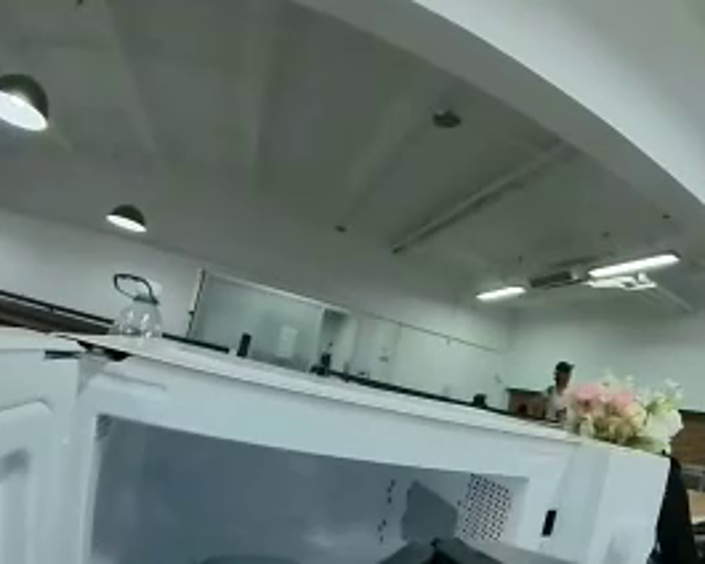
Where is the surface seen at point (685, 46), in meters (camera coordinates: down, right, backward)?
(-1.387, 1.748, -1.627)

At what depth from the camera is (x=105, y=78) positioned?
3.252 meters

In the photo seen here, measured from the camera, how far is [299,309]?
498.1 centimetres

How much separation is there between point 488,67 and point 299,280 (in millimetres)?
3813

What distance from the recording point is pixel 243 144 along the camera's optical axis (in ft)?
12.890

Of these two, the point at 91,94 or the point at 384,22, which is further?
the point at 91,94

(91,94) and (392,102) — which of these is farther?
(91,94)

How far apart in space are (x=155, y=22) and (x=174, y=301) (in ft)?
10.087

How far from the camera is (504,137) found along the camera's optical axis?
2942 millimetres

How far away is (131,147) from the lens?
170.14 inches

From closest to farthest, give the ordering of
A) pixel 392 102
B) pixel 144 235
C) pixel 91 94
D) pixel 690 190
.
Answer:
pixel 690 190, pixel 392 102, pixel 91 94, pixel 144 235

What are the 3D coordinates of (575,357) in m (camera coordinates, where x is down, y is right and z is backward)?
(0.928, 2.825, -4.516)

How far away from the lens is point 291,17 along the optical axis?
2.437 m

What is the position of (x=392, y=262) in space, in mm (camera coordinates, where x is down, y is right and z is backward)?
(-258, 498, -5075)

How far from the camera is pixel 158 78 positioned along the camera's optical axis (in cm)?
320.2

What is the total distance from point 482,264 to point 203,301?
3496mm

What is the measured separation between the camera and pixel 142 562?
300mm

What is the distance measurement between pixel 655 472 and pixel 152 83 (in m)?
4.078

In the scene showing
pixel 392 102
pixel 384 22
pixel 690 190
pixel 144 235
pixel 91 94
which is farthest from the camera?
pixel 144 235

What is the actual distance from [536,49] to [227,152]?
3442 millimetres

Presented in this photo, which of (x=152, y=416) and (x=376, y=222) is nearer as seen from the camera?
(x=152, y=416)

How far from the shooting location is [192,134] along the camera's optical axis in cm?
390.7

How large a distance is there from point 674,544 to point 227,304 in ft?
15.640
